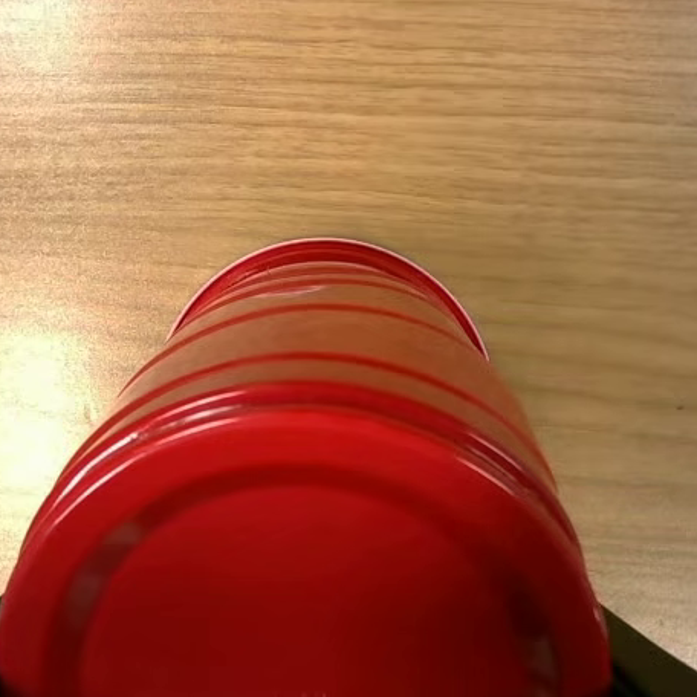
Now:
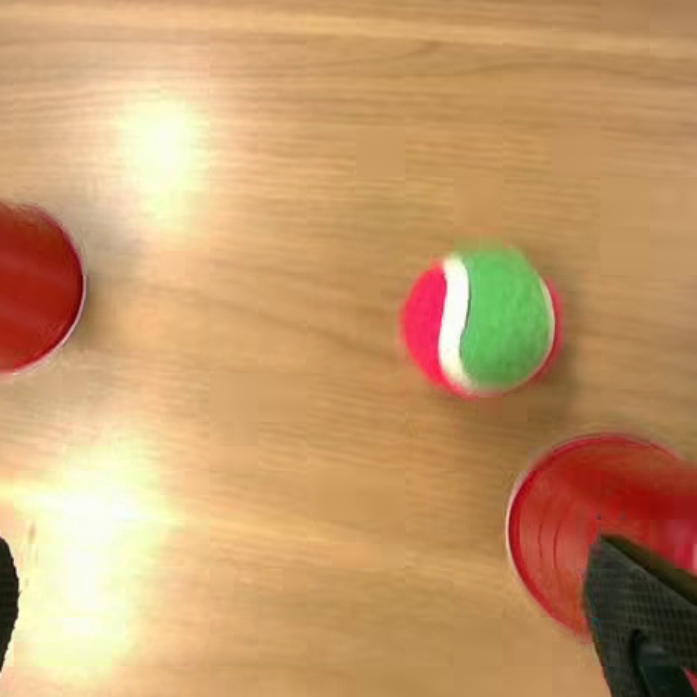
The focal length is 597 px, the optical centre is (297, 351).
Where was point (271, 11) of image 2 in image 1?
out of view
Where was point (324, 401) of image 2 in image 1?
hidden
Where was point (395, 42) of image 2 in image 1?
out of view
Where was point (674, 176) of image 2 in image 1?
[682, 81]
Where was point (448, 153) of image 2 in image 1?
[259, 56]
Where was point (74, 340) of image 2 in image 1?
out of view
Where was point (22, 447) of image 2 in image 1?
out of view
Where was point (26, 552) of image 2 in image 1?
out of view
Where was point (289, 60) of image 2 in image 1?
out of view
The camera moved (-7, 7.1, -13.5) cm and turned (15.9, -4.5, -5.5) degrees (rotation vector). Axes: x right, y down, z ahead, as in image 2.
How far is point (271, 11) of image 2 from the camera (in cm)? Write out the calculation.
Match in image 1: out of view, so can't triangulate
Depth ≈ 33.2 cm
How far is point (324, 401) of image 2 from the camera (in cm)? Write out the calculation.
Match in image 1: hidden, so can't triangulate
Depth ≈ 29.8 cm
